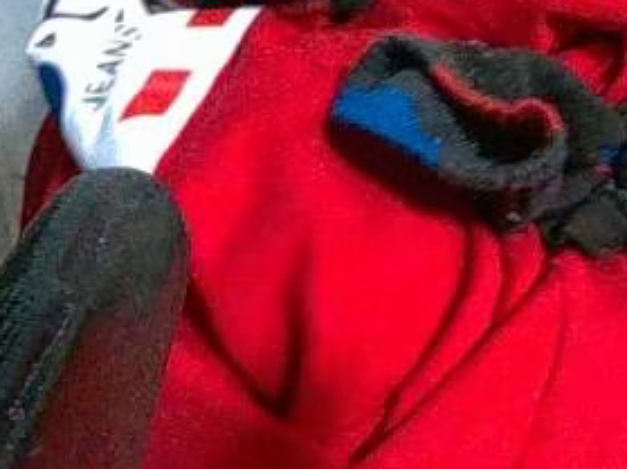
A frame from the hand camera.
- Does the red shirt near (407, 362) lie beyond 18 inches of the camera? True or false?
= false
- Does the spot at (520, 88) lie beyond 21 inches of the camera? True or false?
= false
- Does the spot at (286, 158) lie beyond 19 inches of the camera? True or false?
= false
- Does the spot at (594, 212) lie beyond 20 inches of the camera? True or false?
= false
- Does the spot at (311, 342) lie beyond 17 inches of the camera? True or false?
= false
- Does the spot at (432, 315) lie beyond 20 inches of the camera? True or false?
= false
